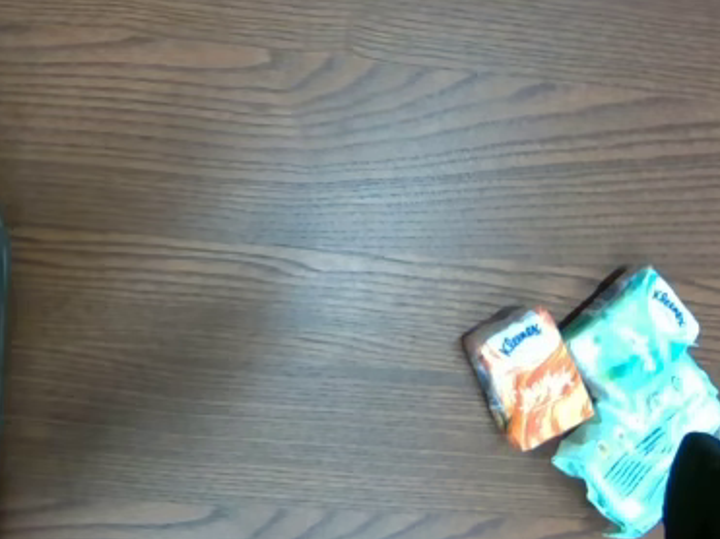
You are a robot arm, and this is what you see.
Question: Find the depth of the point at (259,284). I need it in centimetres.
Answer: 38.8 centimetres, roughly.

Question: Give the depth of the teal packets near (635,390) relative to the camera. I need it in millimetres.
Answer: I'd say 407 millimetres.

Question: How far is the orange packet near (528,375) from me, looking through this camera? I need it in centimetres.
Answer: Roughly 39.1 centimetres.

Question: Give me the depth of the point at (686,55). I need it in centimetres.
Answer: The camera is 44.1 centimetres from the point at (686,55).

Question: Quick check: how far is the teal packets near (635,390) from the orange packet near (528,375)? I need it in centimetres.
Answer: roughly 7.1 centimetres

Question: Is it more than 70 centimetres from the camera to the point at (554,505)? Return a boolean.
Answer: False

